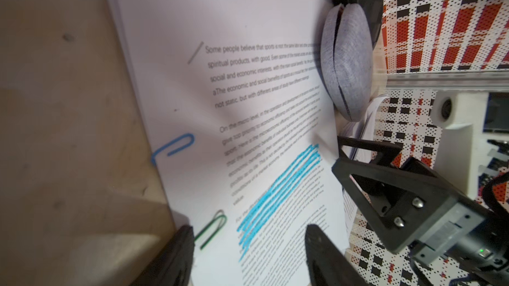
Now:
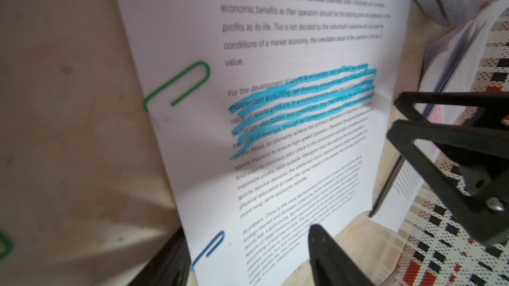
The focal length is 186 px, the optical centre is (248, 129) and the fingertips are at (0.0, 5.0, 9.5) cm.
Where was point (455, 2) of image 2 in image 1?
[354, 105]
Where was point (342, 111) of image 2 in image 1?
[300, 181]
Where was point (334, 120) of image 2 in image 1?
[296, 190]
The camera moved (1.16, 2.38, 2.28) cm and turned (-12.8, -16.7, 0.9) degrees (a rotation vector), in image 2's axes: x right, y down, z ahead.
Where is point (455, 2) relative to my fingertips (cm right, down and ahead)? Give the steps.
Match in image 1: (354, 105)
Lens distortion: small, but non-square pixels can throw off triangulation
Depth ~ 13.9 cm
Right of the camera ~ 15.5 cm
Down from the camera ~ -8.9 cm
Offset = (right, down, depth) - fingertips = (15.5, -8.9, 13.9) - (0.0, 5.0, 9.5) = (15.5, -13.9, 4.4) cm
Between the fingers? no
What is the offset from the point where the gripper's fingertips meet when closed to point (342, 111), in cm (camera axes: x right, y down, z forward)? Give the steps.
Match in image 1: (300, 181)
Lens distortion: small, but non-square pixels can throw off triangulation
Depth ~ 14.2 cm
Right of the camera = (x - centre x) * depth / focal length = (342 - 248) * 14.2 / 186 = 7.2 cm
Down from the camera = (y - centre y) * depth / focal length = (111 - 129) * 14.2 / 186 = -1.4 cm
Offset = (right, down, depth) - fingertips = (7.2, -1.4, 14.2) - (0.0, 5.0, 9.5) = (7.2, -6.4, 4.7) cm
Between the fingers? no
